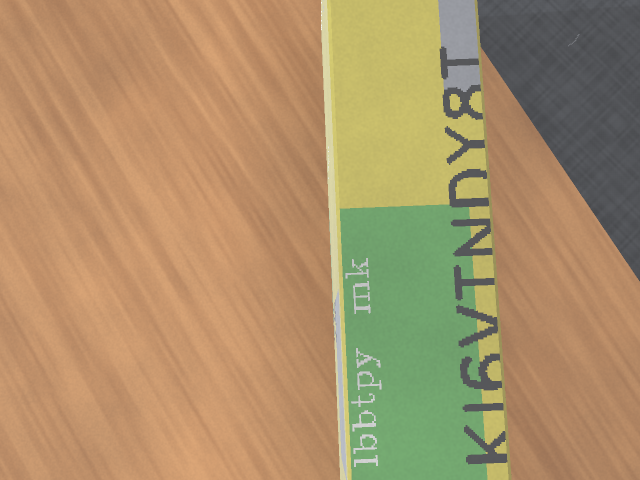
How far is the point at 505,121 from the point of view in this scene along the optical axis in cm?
27.7

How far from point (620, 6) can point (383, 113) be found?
14.7 cm

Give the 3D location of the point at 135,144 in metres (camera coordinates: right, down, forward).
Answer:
(-0.062, -0.032, 0.276)

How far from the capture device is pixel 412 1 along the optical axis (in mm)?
187

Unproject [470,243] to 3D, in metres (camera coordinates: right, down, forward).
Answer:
(0.033, 0.001, 0.179)

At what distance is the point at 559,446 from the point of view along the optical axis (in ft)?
0.858

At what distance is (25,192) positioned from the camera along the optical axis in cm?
27.4

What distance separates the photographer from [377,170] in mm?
181

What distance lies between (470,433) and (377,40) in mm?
89

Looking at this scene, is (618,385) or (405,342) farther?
(618,385)

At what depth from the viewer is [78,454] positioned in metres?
0.261

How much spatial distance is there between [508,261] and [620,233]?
3.9cm

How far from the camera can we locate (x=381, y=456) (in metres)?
0.172

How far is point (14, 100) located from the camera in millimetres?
279

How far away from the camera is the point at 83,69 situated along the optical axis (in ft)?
0.919

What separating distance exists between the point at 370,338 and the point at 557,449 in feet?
0.384

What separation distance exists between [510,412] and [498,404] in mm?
95

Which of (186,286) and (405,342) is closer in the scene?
(405,342)

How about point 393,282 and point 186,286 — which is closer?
point 393,282

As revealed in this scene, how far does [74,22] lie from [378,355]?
0.176 metres

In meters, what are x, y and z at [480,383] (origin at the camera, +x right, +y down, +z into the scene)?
(0.034, 0.031, 0.174)
